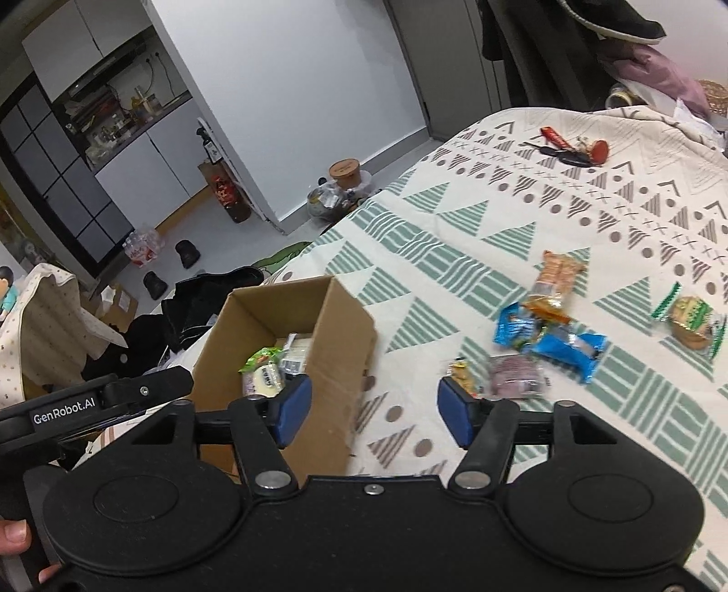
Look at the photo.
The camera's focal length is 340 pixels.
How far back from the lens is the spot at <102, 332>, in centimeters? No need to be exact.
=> 74 centimeters
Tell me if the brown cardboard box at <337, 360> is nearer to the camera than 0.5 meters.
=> yes
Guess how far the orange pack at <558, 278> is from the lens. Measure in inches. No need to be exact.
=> 11 inches
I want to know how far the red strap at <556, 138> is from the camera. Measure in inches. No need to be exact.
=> 18 inches
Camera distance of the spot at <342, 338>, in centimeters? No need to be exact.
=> 29 centimeters
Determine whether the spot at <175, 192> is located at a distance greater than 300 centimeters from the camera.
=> no
